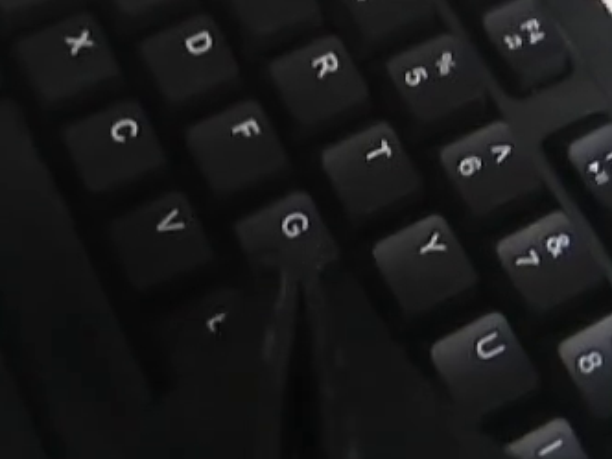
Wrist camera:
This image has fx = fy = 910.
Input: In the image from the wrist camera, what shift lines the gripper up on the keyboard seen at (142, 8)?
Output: left: 2.7 cm / up: 3.7 cm
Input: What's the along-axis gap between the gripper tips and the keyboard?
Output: 6.1 cm
